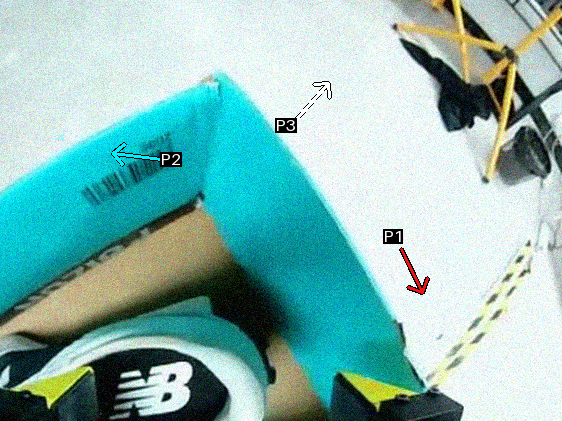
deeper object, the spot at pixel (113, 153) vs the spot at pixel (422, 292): The spot at pixel (422, 292)
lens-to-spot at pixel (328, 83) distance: 134.2cm
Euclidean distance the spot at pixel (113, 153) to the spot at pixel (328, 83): 136.9cm
